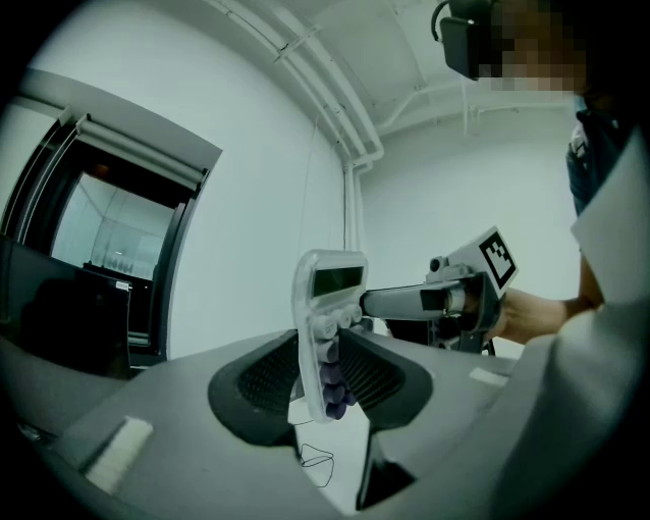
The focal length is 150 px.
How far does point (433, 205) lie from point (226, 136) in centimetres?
168.8

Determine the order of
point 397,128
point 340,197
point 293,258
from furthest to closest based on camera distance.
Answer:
point 397,128
point 340,197
point 293,258

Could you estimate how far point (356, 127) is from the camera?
143.1cm

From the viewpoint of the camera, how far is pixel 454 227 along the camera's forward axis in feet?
3.72

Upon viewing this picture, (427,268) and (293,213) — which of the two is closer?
(293,213)

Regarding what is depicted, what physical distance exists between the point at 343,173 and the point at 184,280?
1.69 metres

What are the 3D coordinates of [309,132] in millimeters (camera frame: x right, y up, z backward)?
(-135, 1102, -1089)

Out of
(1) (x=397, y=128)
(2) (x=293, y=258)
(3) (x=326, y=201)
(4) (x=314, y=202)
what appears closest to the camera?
(2) (x=293, y=258)

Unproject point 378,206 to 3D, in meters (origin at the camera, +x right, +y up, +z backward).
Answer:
(0.582, 0.583, -1.570)

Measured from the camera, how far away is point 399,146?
1616 mm

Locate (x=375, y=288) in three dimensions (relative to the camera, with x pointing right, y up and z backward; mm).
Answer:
(471, -263, -1385)

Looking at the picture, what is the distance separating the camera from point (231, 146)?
52.7 cm

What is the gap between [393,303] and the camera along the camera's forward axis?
12.9cm

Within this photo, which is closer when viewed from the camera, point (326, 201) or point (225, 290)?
point (225, 290)

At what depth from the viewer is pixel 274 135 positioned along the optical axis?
0.76 meters

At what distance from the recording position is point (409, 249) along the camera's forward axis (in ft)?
4.31

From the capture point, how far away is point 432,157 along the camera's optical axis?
1.36 metres

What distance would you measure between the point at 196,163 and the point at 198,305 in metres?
0.62

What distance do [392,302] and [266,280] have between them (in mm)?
607

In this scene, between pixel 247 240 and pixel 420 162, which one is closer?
pixel 247 240

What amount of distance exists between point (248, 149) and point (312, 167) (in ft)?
1.81

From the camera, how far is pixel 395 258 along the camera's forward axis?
1.36 meters

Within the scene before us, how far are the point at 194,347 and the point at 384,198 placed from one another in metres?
1.86
